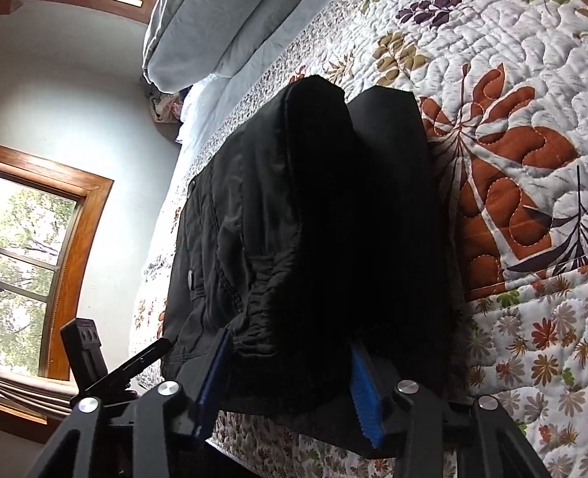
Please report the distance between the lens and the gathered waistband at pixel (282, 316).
~115 millimetres.
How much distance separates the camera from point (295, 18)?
~604 millimetres.
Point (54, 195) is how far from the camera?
~1376 millimetres.
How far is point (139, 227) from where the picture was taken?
~1622 millimetres.
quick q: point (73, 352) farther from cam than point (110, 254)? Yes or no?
No.
